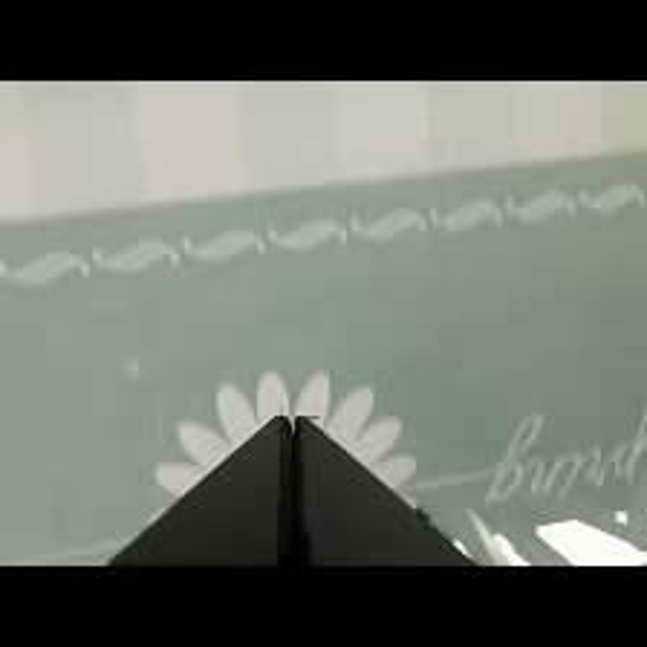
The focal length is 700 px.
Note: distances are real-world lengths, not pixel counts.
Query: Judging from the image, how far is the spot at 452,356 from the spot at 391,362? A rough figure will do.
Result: roughly 1 in
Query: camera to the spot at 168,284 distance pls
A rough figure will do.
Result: roughly 11 in
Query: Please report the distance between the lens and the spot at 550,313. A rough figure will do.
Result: roughly 12 in
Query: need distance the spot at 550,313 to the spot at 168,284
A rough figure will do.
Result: roughly 7 in
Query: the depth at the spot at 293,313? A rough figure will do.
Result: roughly 11 in
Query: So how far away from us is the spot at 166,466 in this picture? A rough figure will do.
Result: roughly 11 in
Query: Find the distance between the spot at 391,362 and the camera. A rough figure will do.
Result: roughly 12 in
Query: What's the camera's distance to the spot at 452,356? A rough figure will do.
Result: roughly 12 in
